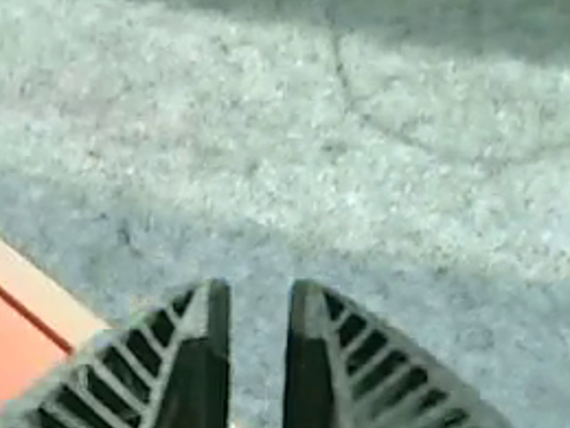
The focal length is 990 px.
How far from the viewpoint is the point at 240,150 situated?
29.7 cm

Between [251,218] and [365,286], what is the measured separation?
3.9cm

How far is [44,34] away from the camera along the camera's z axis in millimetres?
331

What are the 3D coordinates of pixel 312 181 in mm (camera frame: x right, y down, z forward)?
(8, -10, 289)

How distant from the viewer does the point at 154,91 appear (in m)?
0.314

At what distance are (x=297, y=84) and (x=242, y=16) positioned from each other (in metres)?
0.038

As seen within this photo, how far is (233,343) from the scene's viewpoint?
0.258 meters

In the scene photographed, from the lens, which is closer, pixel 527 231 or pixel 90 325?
pixel 90 325

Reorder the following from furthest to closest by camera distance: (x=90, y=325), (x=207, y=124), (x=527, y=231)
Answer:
1. (x=207, y=124)
2. (x=527, y=231)
3. (x=90, y=325)

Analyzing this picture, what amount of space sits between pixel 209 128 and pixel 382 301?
8.0 cm

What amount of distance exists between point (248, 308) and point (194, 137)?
6.3 centimetres

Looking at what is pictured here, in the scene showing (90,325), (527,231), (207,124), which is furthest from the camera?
(207,124)

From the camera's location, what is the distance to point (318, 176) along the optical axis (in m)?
0.290

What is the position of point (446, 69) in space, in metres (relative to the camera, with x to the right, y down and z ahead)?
(0.052, -0.047, 0.316)

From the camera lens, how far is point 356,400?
0.350 feet

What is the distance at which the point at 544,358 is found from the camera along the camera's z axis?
25.2 centimetres

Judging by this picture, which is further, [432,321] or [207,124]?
[207,124]

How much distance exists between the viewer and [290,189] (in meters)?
0.287

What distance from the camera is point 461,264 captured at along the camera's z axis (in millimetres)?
270

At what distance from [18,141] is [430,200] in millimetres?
126

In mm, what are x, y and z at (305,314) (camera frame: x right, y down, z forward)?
(2, 12, 119)
